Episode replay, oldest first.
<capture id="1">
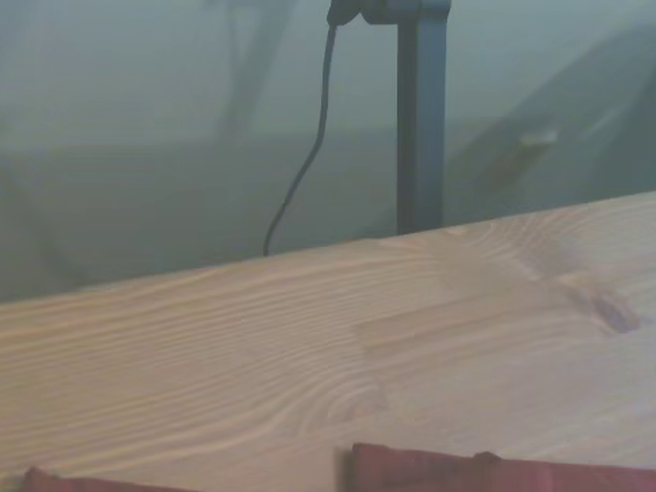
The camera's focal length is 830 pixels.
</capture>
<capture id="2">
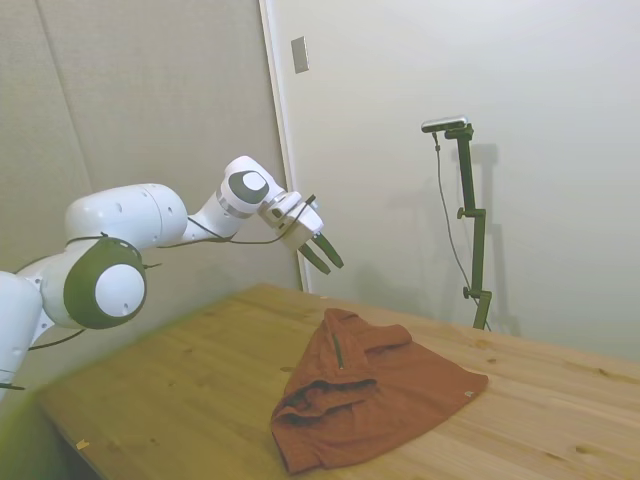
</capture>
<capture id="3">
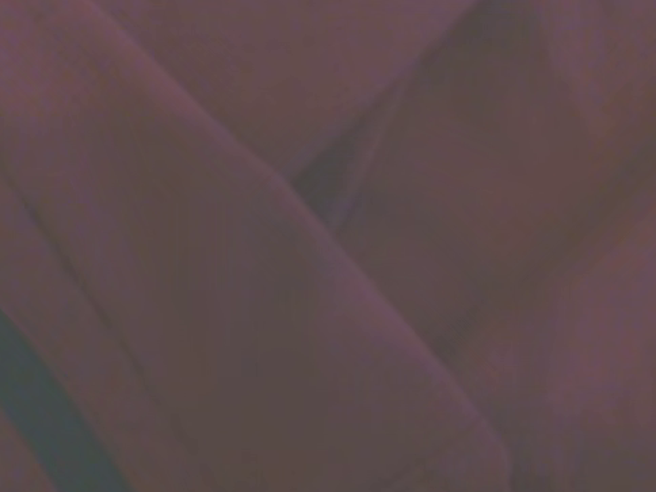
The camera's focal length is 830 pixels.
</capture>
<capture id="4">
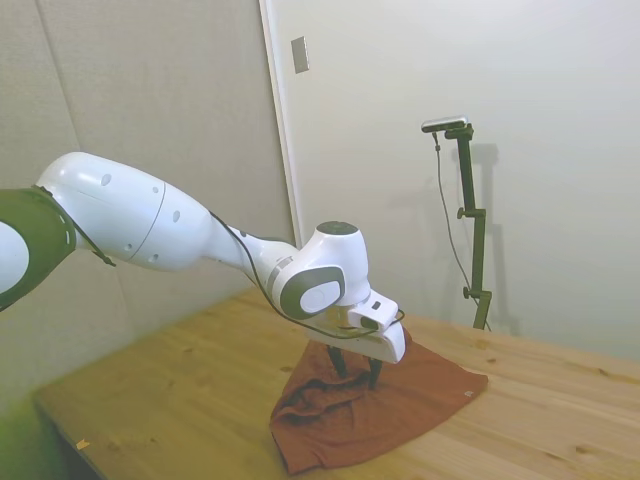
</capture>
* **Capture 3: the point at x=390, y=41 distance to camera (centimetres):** 17.0
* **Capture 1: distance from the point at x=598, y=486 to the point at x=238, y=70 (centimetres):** 50.6
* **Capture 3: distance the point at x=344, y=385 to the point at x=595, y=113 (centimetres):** 7.6
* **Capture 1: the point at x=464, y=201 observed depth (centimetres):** 124.8
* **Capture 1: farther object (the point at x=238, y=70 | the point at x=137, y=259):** point at x=137, y=259
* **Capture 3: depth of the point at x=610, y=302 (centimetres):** 16.4
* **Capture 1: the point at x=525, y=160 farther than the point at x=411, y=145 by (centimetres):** 68.2
